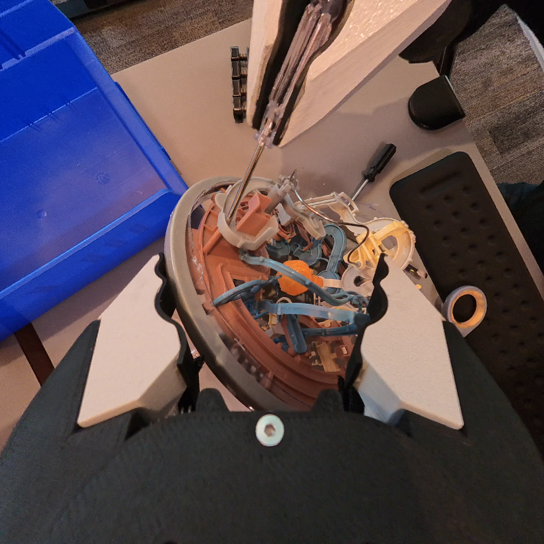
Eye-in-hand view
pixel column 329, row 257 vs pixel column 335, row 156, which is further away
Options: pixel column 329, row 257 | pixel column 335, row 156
pixel column 335, row 156
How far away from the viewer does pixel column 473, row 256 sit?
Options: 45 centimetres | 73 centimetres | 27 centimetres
27 centimetres
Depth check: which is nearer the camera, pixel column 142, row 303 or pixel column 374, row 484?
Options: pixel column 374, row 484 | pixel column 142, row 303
pixel column 374, row 484
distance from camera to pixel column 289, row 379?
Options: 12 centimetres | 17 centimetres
12 centimetres
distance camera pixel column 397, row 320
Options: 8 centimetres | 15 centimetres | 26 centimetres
8 centimetres
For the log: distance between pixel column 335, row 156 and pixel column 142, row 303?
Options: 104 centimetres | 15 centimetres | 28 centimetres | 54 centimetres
28 centimetres
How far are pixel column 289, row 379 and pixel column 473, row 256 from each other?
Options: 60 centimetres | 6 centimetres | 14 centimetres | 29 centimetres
29 centimetres
